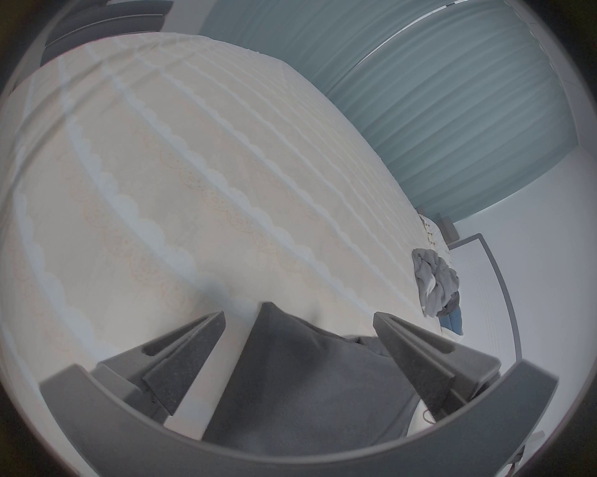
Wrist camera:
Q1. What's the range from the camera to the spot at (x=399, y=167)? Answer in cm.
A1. It's 118.9 centimeters away.

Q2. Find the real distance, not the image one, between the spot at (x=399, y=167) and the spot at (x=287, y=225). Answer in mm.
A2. Approximately 1495 millimeters.

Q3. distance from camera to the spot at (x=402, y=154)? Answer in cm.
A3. Around 110.4 centimeters.

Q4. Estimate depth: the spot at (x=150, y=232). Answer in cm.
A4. The depth is 8.7 centimeters.

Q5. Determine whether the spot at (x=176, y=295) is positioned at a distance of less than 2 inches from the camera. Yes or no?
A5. no

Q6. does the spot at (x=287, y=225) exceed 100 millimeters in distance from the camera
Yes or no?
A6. yes

